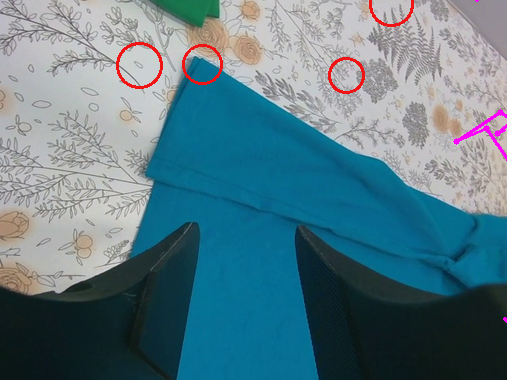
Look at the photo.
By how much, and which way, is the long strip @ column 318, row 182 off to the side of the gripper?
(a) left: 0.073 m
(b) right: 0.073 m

(b) right: 0.073 m

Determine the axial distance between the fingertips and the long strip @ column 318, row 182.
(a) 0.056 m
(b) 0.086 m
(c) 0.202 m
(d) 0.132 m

(d) 0.132 m

